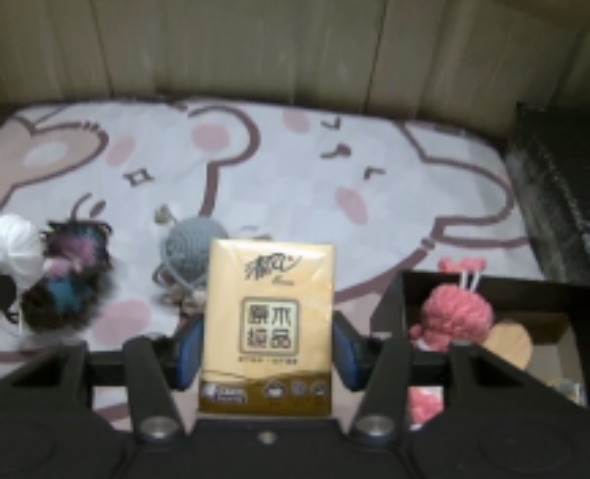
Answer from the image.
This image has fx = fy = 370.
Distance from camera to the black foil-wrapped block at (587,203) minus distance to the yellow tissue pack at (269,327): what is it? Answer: about 155 millimeters
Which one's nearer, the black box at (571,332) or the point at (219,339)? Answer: the point at (219,339)
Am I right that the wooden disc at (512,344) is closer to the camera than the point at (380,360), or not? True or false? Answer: false
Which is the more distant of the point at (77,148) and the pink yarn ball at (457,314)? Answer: the point at (77,148)
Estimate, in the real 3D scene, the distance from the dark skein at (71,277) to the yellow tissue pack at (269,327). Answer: about 192 millimeters
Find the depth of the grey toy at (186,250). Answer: about 255 millimeters
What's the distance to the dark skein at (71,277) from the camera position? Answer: about 240 millimeters
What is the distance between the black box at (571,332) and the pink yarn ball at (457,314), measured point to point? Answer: about 161 millimeters
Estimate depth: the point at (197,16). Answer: about 360 millimeters
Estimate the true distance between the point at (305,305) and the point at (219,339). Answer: about 33 millimeters
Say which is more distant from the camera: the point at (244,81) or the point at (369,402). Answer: the point at (244,81)
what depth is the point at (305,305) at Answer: about 134 millimeters
